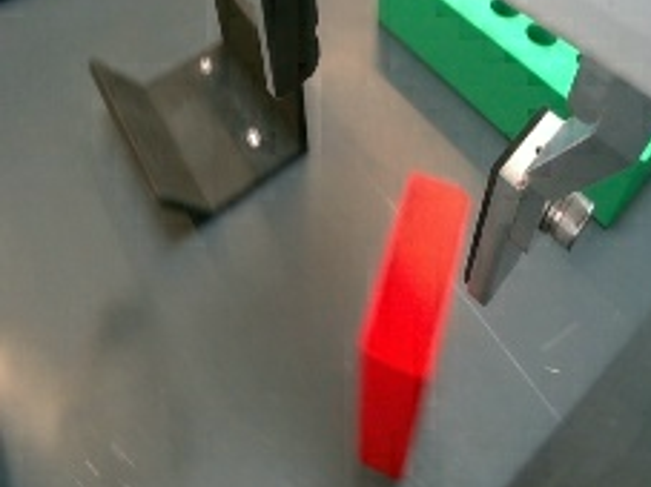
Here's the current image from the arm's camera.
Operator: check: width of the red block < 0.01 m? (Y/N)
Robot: N
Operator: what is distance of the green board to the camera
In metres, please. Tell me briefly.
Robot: The depth is 0.304 m.
